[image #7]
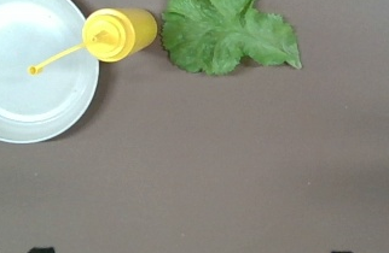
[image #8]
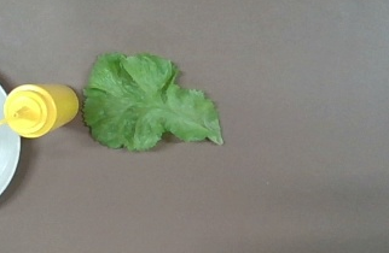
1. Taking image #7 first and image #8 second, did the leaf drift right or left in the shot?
left
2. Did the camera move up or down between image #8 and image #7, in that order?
down
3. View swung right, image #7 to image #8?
yes
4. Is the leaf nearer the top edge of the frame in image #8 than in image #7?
no
